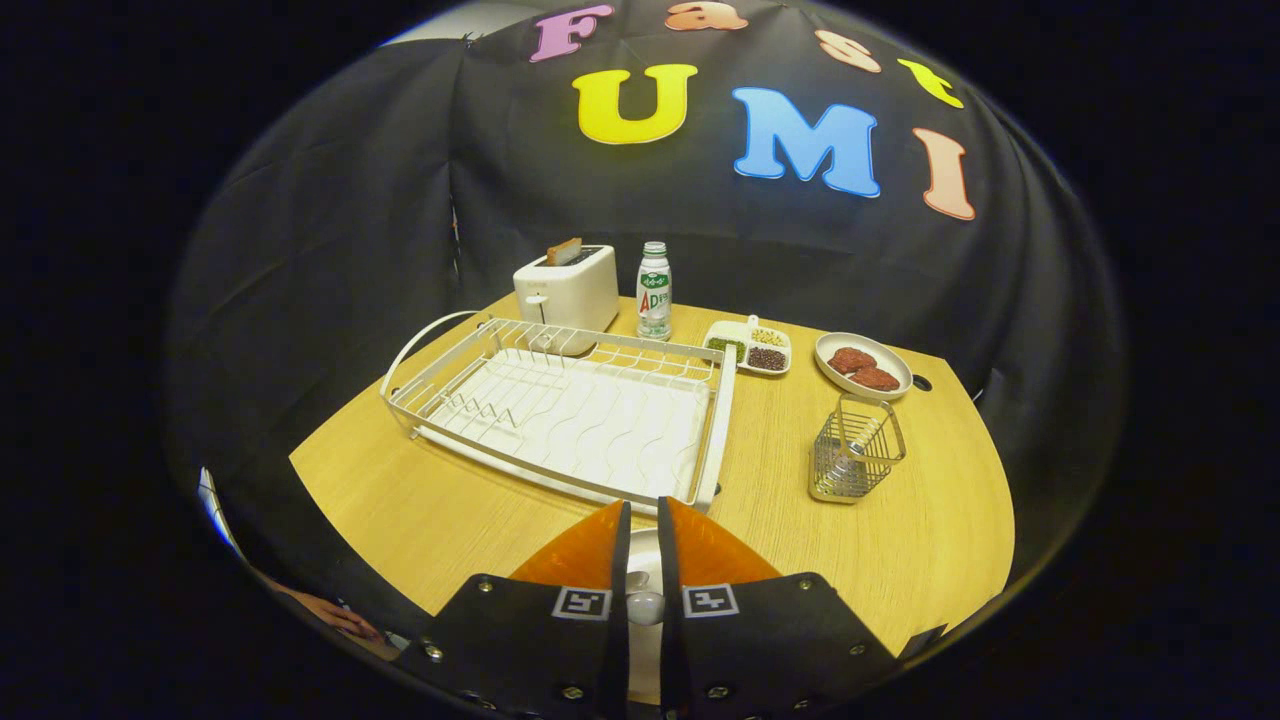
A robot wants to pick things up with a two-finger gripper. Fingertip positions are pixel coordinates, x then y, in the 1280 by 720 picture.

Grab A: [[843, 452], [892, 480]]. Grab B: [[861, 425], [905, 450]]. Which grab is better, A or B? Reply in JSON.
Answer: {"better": "B", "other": "finger_hits_object"}

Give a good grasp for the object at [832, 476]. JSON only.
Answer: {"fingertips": [[825, 416], [889, 442]]}

